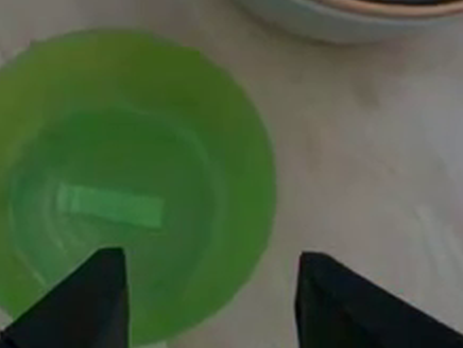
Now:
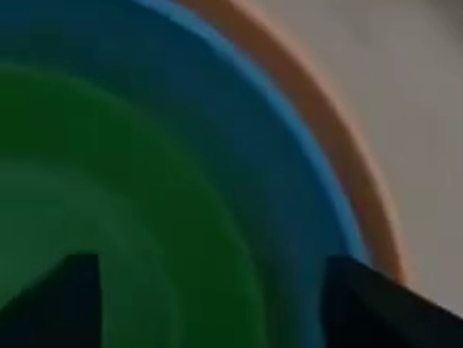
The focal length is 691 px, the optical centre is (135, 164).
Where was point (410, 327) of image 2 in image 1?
on the gripper
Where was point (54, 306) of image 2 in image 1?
on the gripper
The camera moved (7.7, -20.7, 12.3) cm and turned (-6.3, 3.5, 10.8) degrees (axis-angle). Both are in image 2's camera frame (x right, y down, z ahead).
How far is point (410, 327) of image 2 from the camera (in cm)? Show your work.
In image 1: it moves with the camera, so can't triangulate
Estimated depth ≈ 7.7 cm
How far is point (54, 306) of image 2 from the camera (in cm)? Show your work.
In image 1: it moves with the camera, so can't triangulate
Estimated depth ≈ 8.4 cm
